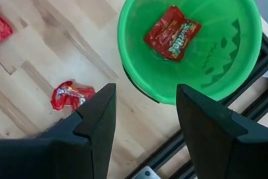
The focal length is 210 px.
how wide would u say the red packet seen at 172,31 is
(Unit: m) 0.065 metres or so.
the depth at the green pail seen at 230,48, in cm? 28.8 centimetres, roughly.
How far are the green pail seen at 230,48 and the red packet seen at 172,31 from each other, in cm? 10.3 centimetres
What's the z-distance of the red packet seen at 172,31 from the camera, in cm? Its depth is about 36.0 centimetres.
